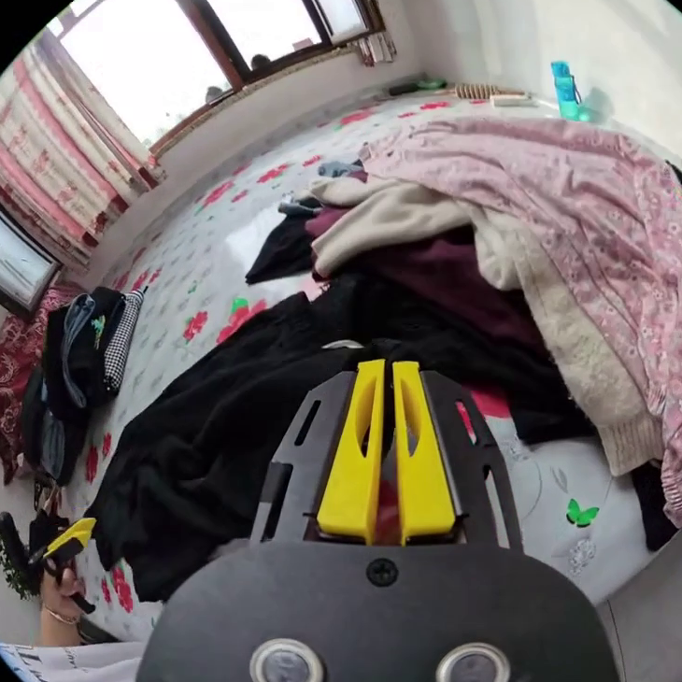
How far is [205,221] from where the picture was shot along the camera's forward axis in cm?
109.7

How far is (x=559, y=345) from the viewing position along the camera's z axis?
0.21 m

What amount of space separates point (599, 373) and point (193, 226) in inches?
59.28

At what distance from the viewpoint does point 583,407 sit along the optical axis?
0.621 ft

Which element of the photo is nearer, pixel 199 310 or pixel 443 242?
pixel 443 242

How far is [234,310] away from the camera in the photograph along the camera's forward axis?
0.61m

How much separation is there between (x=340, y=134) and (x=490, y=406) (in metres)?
1.37

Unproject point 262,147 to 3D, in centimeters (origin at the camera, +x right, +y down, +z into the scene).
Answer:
(-53.8, -126.4, 144.3)

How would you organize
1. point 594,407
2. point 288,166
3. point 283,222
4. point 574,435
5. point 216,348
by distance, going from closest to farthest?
point 594,407, point 574,435, point 216,348, point 283,222, point 288,166

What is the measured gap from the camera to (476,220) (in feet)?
1.00

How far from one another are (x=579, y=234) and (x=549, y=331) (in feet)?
0.38

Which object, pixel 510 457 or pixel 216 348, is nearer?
pixel 510 457

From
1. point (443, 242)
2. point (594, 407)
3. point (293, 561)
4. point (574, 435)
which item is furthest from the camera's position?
point (443, 242)

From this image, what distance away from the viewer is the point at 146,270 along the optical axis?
3.927 ft

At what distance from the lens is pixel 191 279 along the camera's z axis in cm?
82.4

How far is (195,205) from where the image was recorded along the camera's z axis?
1381mm

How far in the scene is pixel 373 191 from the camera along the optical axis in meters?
0.45

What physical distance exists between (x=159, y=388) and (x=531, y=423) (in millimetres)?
806

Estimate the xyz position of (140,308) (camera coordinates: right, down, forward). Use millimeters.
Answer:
(-866, -157, 960)

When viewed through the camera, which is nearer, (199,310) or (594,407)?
(594,407)

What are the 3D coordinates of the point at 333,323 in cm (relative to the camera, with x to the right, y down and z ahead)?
(-1.2, -2.6, 40.1)

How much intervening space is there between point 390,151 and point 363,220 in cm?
31.5

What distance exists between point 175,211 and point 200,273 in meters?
1.19
